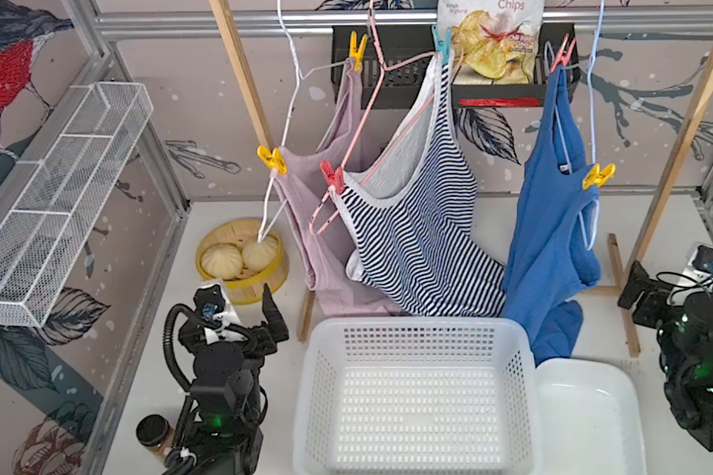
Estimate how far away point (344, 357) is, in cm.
95.3
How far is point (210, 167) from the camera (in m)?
1.219
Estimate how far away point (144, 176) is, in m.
1.173
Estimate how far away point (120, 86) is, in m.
0.921
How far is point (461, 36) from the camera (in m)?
0.898
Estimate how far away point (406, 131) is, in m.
0.816
